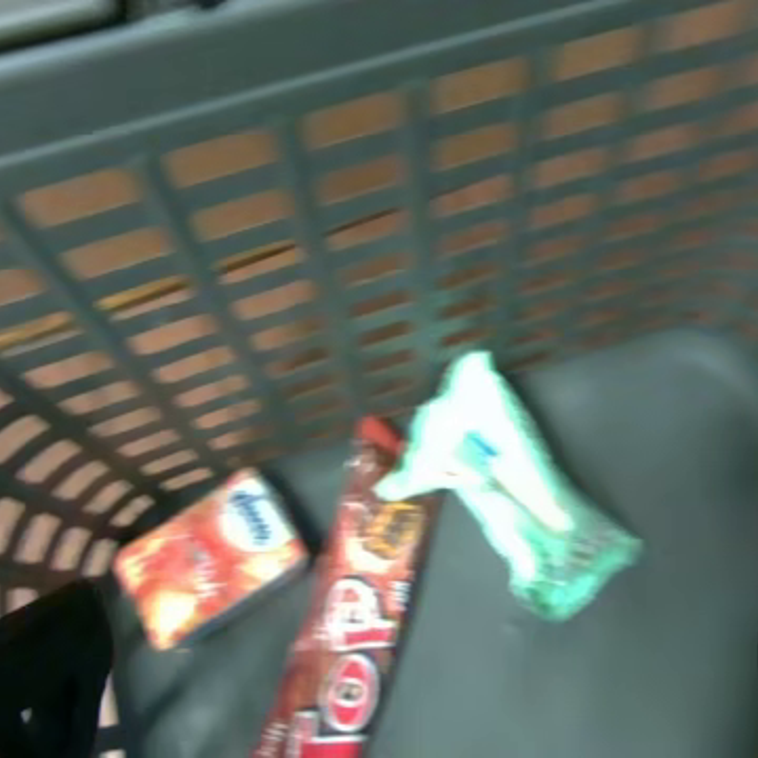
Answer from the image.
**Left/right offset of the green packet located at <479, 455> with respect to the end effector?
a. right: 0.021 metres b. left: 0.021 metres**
a. right: 0.021 metres

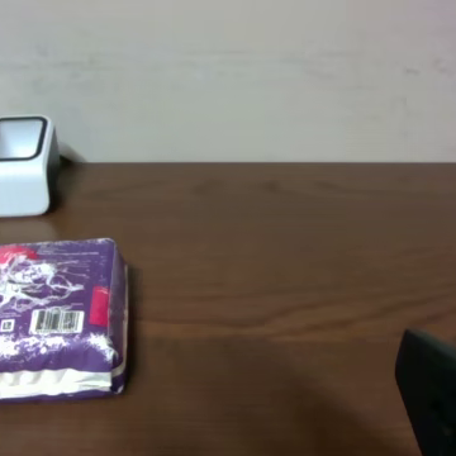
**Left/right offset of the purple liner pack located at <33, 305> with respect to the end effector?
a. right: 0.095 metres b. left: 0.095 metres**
b. left: 0.095 metres

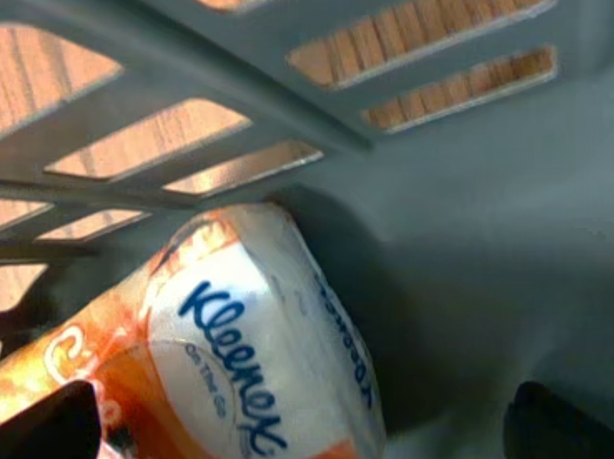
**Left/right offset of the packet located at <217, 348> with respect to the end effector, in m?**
left: 0.013 metres

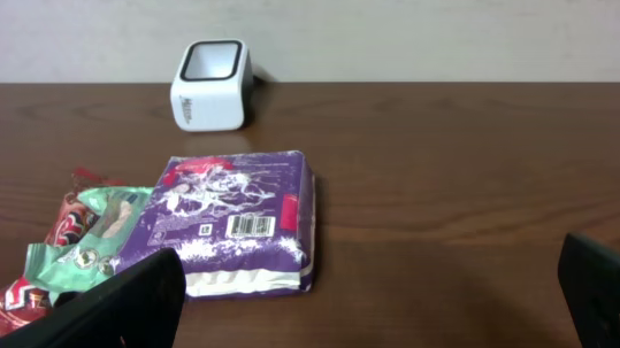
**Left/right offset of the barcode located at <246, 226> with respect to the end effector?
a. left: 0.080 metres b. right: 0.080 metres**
a. left: 0.080 metres

